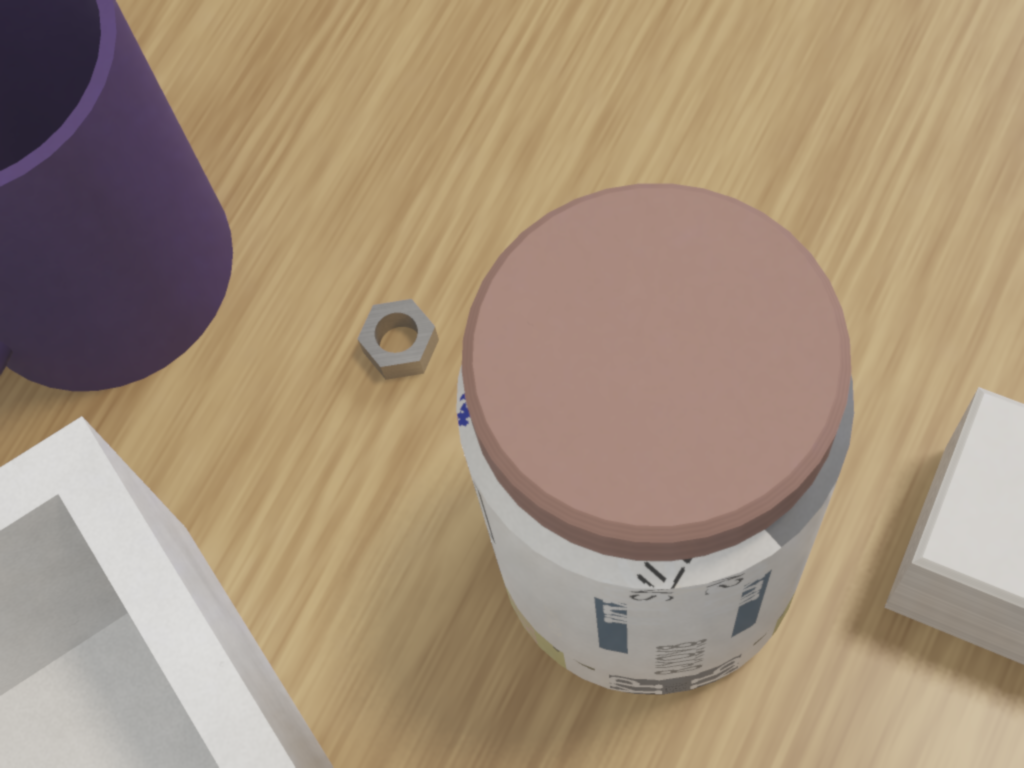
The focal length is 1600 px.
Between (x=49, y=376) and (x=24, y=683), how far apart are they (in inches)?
2.82

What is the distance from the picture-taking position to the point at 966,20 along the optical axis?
15.98 inches

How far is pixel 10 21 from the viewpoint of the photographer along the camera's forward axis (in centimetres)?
35.3

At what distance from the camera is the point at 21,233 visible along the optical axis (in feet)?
1.027

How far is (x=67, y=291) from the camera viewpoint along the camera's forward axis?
1.109 ft

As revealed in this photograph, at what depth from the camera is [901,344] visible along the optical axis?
1.231 ft

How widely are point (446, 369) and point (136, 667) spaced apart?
0.322 ft

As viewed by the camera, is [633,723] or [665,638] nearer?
[665,638]

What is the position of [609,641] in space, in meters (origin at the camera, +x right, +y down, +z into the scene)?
(0.018, 0.048, 0.300)

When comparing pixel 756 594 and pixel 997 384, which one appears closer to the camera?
pixel 756 594

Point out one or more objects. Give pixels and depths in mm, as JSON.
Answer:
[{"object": "jar", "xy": [654, 429], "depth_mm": 247}]

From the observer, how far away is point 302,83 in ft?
1.356

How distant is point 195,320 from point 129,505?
0.095 meters

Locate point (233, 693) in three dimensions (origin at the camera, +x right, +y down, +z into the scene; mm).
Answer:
(-49, 54, 281)

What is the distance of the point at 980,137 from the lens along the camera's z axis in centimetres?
39.3

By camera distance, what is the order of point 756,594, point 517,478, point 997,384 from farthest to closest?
point 997,384
point 756,594
point 517,478

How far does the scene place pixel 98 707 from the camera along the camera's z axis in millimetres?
355

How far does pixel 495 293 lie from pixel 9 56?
16.5 centimetres
